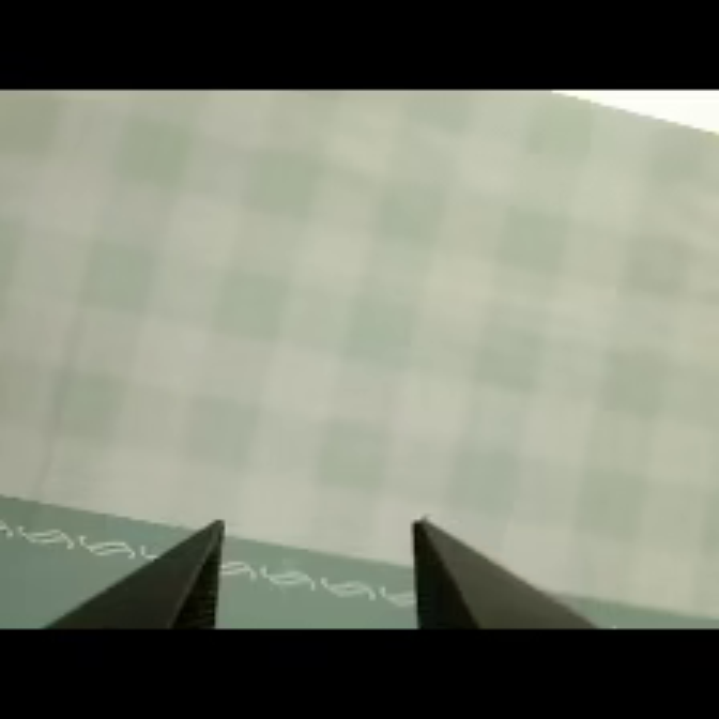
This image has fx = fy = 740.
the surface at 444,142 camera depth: 18 in.
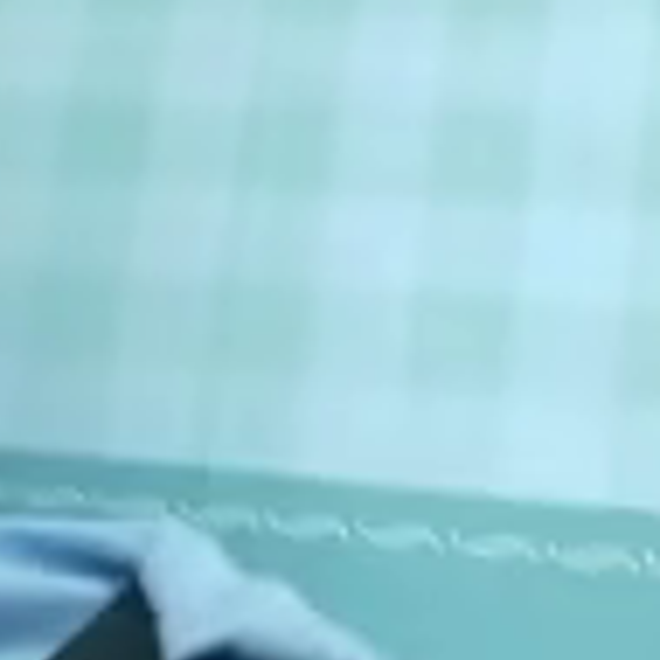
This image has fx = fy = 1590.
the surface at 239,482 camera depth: 25 in.
